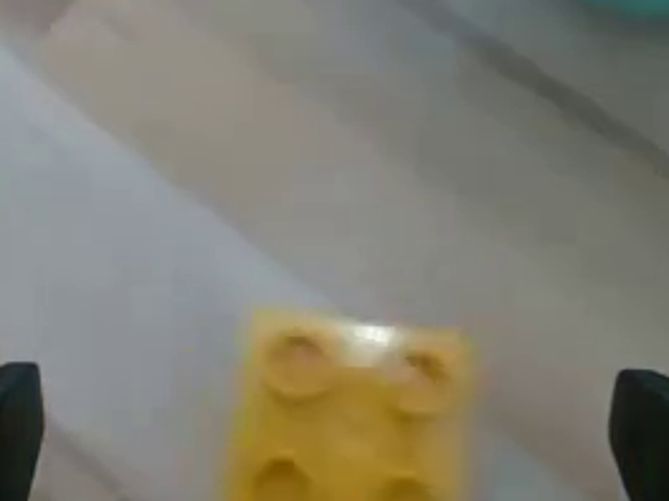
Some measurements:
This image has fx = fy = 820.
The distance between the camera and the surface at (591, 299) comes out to 5 in.
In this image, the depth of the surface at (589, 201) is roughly 6 in.
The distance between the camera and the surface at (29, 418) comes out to 4 in.
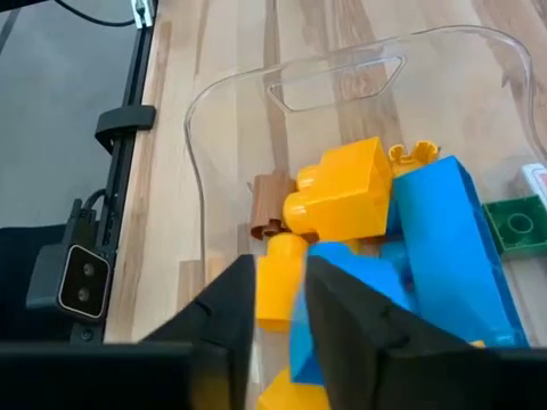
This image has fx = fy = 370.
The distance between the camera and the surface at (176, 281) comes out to 11 in.
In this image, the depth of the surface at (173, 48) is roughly 16 in.
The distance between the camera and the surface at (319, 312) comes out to 4 in.
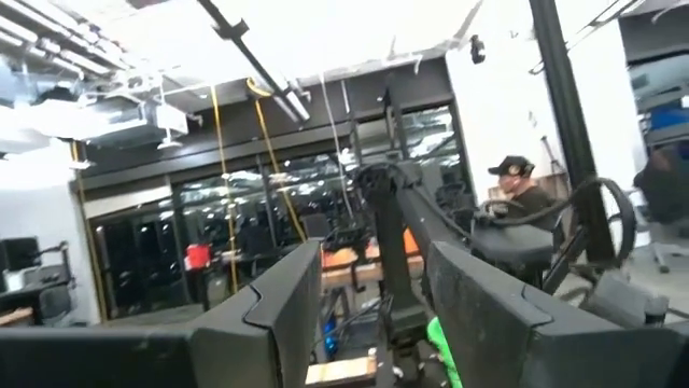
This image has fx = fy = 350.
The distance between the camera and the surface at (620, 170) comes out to 136 in.
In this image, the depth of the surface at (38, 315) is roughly 130 in.
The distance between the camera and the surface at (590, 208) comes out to 23 in.
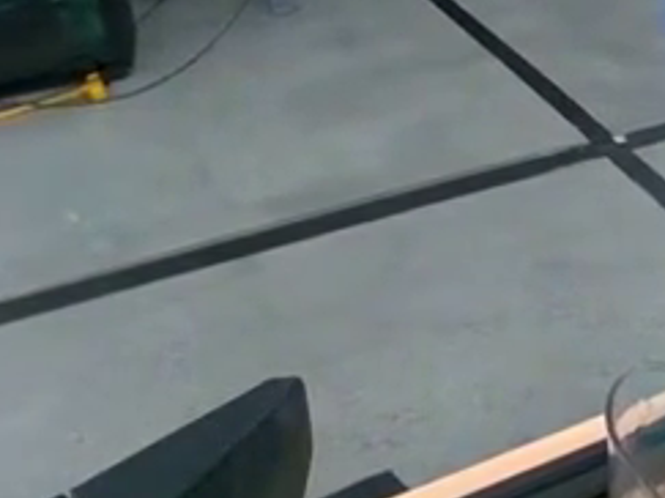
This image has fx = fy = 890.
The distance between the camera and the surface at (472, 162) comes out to 88 in.
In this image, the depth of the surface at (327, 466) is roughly 59 in.
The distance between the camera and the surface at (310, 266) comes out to 76 in.
